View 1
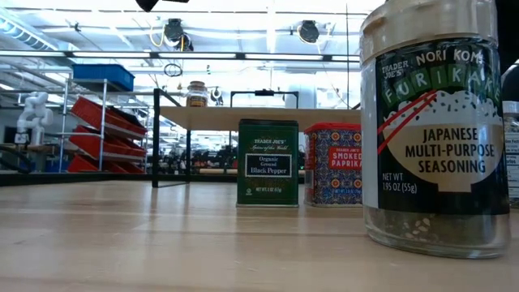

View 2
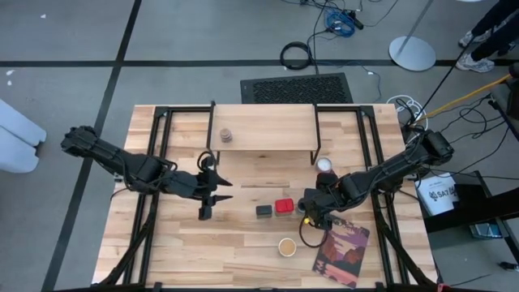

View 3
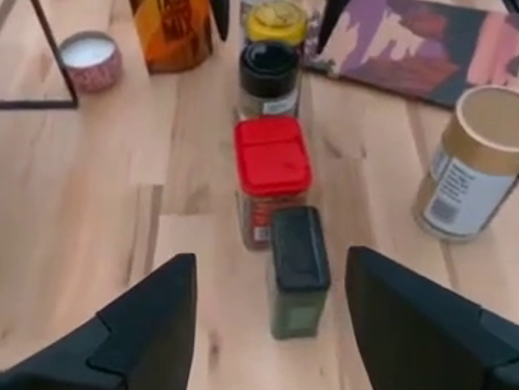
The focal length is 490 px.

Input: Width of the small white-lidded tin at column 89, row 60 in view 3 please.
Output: I'd say 0.054 m.
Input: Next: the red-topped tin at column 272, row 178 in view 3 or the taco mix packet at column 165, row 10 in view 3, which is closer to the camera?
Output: Going with the red-topped tin.
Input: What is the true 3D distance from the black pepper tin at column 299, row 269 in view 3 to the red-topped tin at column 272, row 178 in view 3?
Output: About 0.068 m, straight-line.
